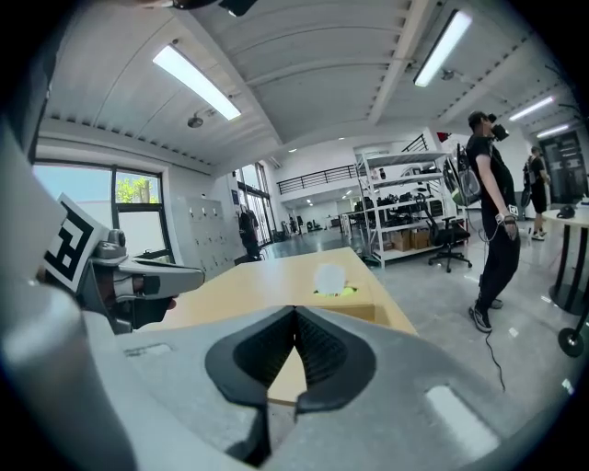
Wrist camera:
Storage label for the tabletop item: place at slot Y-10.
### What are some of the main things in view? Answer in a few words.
Table, gripper, shelving, office chair, people, lockers, windows

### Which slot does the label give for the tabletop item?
The label gives slot Y-10.

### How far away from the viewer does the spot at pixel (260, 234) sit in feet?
The spot at pixel (260, 234) sits about 15.2 feet away.

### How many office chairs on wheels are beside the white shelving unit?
There is one office chair beside the shelving unit.

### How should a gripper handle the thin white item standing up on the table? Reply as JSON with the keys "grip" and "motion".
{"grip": "light pinch near the top", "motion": "pull up slowly to avoid tearing it"}

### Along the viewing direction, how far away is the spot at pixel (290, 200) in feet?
It's 15.8 feet away.

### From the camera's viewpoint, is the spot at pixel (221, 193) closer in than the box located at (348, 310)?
nope

